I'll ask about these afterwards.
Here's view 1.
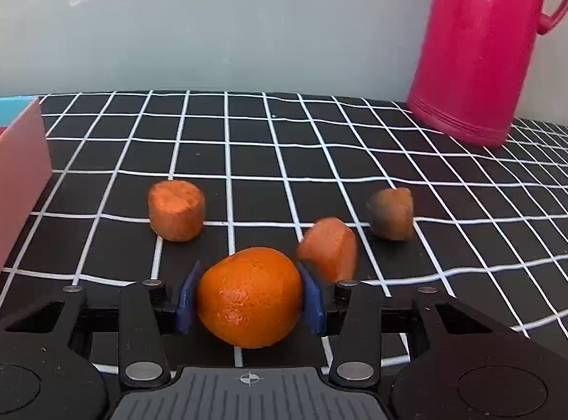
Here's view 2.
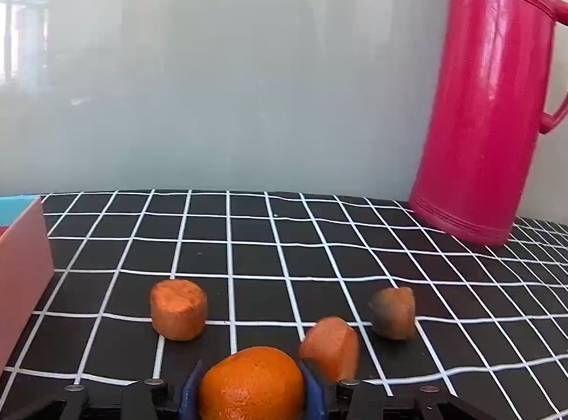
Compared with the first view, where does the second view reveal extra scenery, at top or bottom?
top
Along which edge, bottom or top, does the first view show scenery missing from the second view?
bottom
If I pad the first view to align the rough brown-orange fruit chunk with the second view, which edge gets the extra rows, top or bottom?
top
